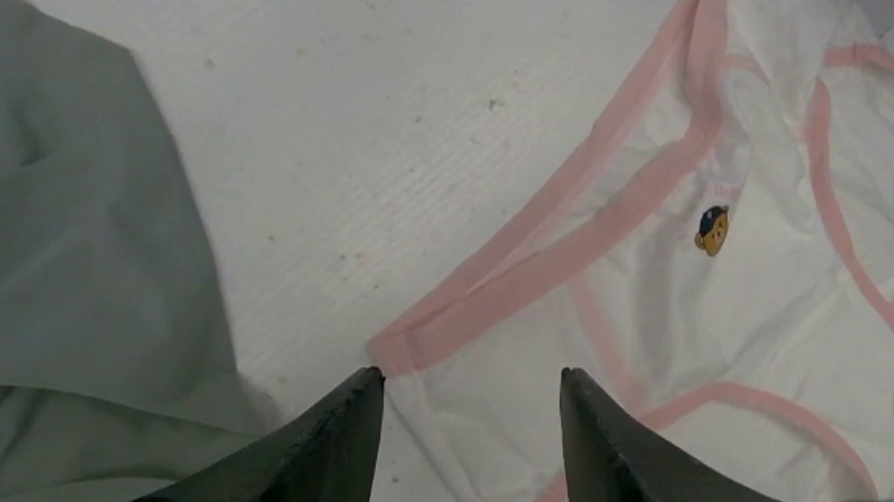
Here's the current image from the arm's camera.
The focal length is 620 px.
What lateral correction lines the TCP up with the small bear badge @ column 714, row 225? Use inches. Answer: Right: 4.0 in
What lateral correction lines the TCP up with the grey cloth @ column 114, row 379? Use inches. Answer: Left: 4.7 in
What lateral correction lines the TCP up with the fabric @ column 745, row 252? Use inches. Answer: Right: 4.6 in
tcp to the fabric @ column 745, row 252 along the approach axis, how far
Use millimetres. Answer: ~112 mm
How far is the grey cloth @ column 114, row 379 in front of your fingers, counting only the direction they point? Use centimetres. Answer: ~2.8 cm
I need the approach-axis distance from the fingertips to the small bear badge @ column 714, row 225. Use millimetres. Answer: ~120 mm
